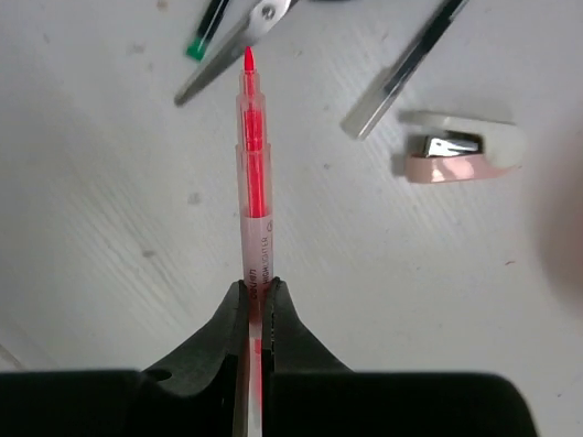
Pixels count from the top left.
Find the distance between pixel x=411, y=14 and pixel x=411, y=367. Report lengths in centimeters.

23.8 cm

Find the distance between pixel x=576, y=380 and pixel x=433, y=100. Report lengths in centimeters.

25.8 cm

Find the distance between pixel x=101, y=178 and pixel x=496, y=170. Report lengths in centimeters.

23.3 cm

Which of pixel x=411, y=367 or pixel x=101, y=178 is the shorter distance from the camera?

Pixel x=101, y=178

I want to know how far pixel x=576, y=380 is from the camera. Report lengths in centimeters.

34.8 cm

